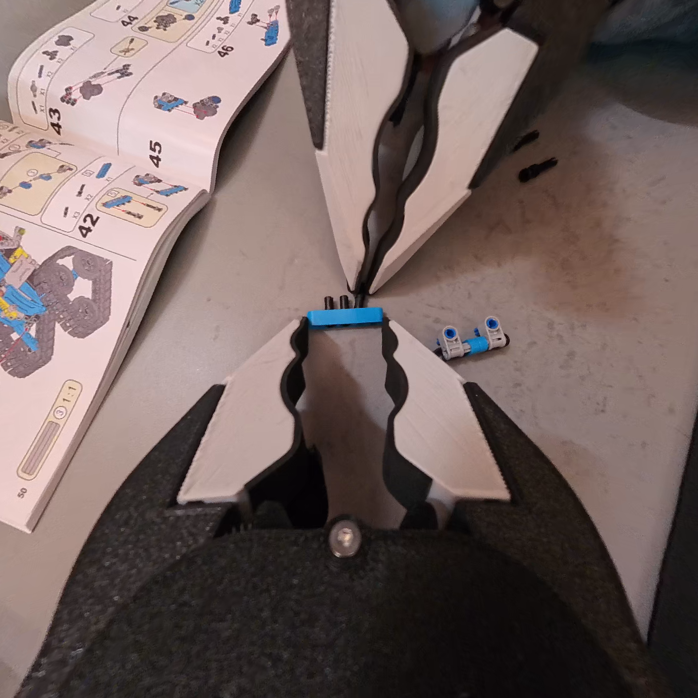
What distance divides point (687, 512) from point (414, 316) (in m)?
0.15

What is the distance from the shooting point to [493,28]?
0.09 meters

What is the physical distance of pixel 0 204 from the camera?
0.486 ft

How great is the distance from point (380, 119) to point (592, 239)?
0.481ft

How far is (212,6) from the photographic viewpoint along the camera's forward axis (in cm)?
19.6

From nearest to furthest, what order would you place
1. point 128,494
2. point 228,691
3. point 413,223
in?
point 228,691 → point 128,494 → point 413,223

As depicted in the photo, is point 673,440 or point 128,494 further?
point 673,440

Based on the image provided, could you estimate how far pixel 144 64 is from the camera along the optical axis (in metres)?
0.17

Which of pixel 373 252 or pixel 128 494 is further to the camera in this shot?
pixel 373 252

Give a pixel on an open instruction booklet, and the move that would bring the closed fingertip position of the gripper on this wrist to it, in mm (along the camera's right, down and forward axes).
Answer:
(94, 181), offset (-134, -74, 2)

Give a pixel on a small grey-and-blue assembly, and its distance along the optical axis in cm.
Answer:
(470, 341), 14.0 cm

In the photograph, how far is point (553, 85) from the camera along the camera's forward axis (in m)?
0.09

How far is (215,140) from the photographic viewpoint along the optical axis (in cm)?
16.1

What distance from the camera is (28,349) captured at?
14.3 centimetres

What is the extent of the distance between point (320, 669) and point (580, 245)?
21.2 centimetres

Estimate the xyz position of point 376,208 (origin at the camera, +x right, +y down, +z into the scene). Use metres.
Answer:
(0.016, -0.082, 0.171)

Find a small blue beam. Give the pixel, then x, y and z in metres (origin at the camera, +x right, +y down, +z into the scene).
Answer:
(344, 316), at (-0.002, -0.016, 0.149)

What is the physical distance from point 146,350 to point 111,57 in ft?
0.58

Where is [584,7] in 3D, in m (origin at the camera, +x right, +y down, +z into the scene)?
(0.066, -0.096, 0.083)

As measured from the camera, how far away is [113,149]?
16.9cm
